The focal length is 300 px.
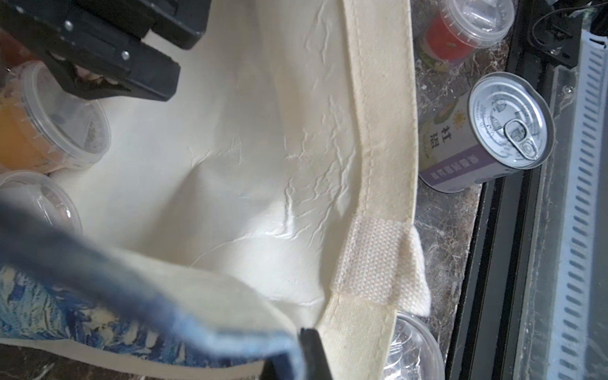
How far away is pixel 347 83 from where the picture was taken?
178 millimetres

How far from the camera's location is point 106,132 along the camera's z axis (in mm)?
233

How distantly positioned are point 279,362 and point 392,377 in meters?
0.155

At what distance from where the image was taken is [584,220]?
0.330 metres

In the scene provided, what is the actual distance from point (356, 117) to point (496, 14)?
21.3 cm

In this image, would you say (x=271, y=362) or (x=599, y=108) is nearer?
(x=271, y=362)

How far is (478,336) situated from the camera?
11.19 inches

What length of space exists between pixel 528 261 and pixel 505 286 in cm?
3.6

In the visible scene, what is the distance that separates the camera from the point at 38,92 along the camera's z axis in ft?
0.582

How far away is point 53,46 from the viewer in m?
0.108

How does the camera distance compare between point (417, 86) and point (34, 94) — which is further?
point (417, 86)

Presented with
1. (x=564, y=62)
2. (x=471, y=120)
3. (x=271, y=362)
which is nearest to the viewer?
(x=271, y=362)

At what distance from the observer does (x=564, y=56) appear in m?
0.364

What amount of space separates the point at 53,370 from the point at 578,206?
1.614 feet

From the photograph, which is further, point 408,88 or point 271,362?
point 408,88

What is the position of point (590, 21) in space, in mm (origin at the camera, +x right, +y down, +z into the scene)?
(375, -207, 396)

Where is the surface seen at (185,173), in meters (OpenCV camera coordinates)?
(-0.102, -0.014, 0.257)

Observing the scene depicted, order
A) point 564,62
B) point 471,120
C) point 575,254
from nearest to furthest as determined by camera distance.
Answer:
point 471,120 → point 575,254 → point 564,62

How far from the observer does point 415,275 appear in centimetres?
15.0

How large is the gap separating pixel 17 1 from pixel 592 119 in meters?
0.510

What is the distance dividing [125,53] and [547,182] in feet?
1.295

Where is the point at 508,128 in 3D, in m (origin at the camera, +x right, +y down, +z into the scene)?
(0.157, -0.045, 0.236)

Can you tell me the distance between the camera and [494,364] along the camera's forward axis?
0.282 metres
